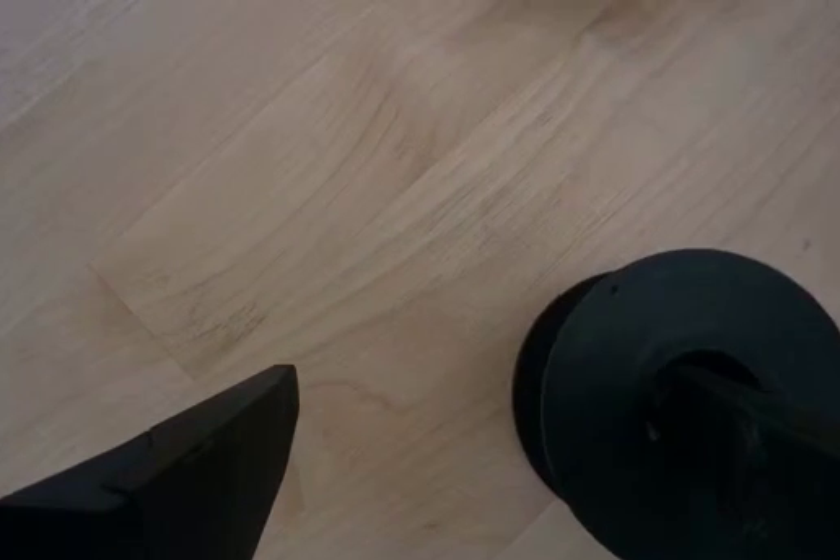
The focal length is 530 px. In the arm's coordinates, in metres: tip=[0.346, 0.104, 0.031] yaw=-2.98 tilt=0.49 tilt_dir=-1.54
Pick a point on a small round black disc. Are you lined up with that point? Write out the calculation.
Small round black disc: pixel (604, 391)
Where the gripper would land: (461, 385)
Error right in the image ~ 0.026 m
Error up in the image ~ 0.000 m
Image right, in the arm's axes = (cos(yaw), sin(yaw)) = (cos(-2.98), sin(-2.98)) = (-0.987, -0.161)
Image up, in the arm's axes = (-sin(yaw), cos(yaw)) = (0.161, -0.987)
Move = error right * image right + error up * image up = 0.026 * (-0.987, -0.161) + 0.000 * (0.161, -0.987) = (-0.026, -0.004) m
Target = tip + move = (0.346, 0.104) + (-0.026, -0.004) = (0.320, 0.100) m
Length of the move = sqrt((-0.026)**2 + (-0.004)**2) = 0.026 m
Lined up (within 0.02 m)? 0.026 >= 0.02, so no
